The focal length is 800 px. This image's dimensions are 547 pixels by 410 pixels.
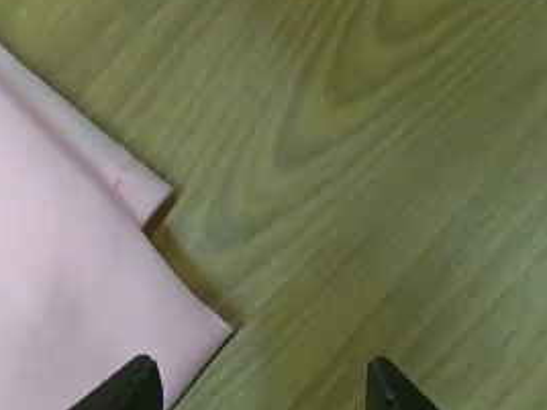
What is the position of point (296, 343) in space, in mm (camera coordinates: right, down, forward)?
(6, 36, 208)

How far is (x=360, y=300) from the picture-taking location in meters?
0.21

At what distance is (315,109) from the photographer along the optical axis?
8.18 inches

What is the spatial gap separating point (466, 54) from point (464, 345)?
0.07 meters

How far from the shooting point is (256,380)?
0.21 m

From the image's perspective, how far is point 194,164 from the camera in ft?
0.69

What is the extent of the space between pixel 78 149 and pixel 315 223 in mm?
63

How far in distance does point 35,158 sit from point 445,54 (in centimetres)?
10.5

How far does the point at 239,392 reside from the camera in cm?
20.9

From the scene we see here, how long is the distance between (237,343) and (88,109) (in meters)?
0.07

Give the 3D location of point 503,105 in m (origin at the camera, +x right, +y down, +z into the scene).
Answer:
(0.058, -0.025, 0.204)

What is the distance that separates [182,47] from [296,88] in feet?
0.10

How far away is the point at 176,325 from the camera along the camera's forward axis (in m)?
0.20

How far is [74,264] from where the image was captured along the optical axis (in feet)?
0.66

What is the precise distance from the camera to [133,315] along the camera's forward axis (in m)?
0.20

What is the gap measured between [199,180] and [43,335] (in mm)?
55

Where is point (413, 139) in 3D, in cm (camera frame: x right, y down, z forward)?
(3.6, -1.6, 20.6)

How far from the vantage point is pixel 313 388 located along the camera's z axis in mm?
207
